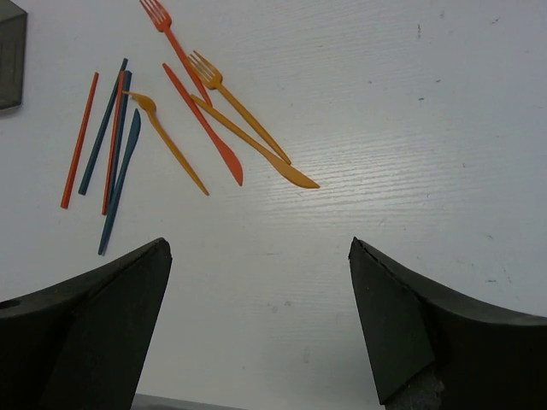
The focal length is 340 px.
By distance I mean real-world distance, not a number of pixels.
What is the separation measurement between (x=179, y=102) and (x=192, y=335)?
26.9cm

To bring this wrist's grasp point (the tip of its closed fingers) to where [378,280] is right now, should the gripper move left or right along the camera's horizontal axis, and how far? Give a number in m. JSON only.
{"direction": "right", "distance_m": 0.041}

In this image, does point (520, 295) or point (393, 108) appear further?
point (393, 108)

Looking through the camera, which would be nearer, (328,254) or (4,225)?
(328,254)

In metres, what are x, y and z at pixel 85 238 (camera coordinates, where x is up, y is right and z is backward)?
(-0.037, -0.241, -0.426)

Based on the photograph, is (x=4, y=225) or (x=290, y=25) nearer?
(x=290, y=25)

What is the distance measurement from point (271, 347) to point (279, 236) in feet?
0.365

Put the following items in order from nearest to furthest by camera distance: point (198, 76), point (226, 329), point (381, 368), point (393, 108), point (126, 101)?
point (381, 368) → point (393, 108) → point (226, 329) → point (198, 76) → point (126, 101)

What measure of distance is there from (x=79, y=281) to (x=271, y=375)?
0.282 metres

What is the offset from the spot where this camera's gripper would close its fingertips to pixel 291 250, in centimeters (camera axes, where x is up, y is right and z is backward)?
(-2.4, 2.4, -18.8)

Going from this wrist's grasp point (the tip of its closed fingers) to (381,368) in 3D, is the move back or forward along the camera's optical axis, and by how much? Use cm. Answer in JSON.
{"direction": "back", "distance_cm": 4.3}

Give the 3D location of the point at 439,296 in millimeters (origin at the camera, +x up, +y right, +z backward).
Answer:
(-22, 42, -83)

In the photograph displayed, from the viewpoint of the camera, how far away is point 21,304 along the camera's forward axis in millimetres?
75

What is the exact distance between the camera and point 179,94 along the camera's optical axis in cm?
40.3

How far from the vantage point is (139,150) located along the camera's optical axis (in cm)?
41.3

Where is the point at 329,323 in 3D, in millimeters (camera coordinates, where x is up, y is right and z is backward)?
(-108, 53, -318)

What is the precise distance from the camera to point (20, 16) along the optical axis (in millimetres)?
513

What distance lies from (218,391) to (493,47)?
425mm

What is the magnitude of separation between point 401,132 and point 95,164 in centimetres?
37.4

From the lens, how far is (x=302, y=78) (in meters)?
0.353

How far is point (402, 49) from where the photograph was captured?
32.3 centimetres

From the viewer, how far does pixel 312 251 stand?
0.330m

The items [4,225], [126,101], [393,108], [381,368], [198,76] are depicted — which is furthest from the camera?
[4,225]

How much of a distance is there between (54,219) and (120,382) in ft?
1.407

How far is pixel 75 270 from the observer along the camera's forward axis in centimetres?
42.6

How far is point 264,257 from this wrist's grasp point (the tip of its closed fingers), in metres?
0.199

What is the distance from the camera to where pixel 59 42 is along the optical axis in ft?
1.583
